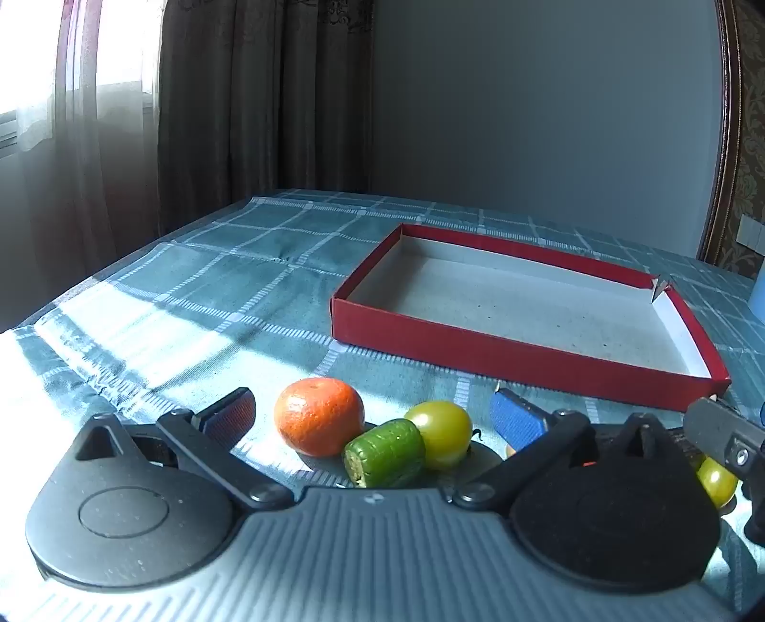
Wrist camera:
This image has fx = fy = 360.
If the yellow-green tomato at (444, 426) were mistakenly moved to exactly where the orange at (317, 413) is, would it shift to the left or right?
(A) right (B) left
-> (B)
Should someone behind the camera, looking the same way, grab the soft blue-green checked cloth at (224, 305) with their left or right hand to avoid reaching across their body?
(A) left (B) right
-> (A)
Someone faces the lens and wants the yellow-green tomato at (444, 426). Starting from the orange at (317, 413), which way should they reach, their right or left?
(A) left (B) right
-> (A)
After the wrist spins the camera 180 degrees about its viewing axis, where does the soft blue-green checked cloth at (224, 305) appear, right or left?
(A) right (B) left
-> (A)
